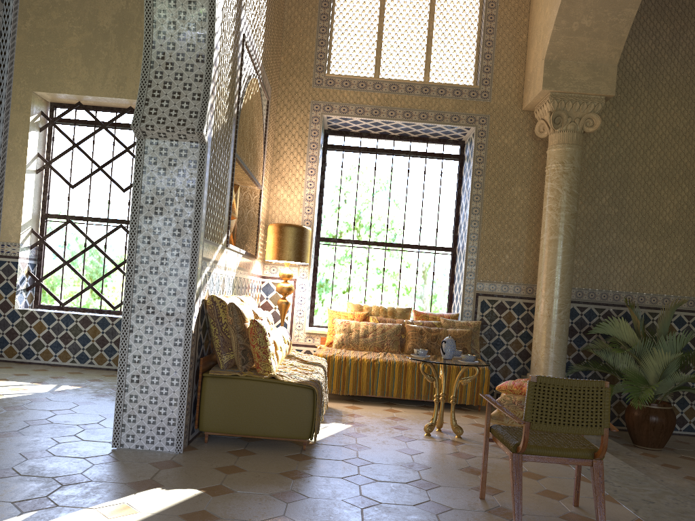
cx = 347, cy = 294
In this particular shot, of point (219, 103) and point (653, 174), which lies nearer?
point (219, 103)

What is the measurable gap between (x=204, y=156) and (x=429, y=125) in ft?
20.4

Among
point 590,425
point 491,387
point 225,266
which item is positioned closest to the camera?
point 590,425

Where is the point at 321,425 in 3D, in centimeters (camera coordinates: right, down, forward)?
(-34, 170, 775)

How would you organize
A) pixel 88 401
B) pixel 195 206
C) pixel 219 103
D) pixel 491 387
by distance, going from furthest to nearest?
pixel 491 387 > pixel 88 401 > pixel 219 103 > pixel 195 206

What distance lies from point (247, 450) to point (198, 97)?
3.63 metres

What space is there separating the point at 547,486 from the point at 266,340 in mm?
3220

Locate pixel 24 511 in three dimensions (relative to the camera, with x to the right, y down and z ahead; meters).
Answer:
(-2.28, 1.54, 4.25)

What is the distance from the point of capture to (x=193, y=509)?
4.54 meters

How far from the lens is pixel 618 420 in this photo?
11.0m

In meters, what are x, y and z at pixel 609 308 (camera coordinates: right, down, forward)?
(4.79, 0.26, 11.01)

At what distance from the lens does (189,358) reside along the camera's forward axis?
5954mm

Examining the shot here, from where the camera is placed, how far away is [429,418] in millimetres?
8787

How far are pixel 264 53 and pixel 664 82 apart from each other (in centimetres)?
734

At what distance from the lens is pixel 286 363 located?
7505mm

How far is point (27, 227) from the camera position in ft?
36.7

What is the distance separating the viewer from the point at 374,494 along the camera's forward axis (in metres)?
5.19

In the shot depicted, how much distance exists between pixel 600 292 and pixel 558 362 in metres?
1.87

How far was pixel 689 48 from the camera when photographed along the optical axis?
11.0 m

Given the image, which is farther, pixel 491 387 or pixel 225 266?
pixel 491 387

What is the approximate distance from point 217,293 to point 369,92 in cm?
566

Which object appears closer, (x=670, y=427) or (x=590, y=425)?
(x=590, y=425)

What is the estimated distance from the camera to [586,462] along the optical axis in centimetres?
474
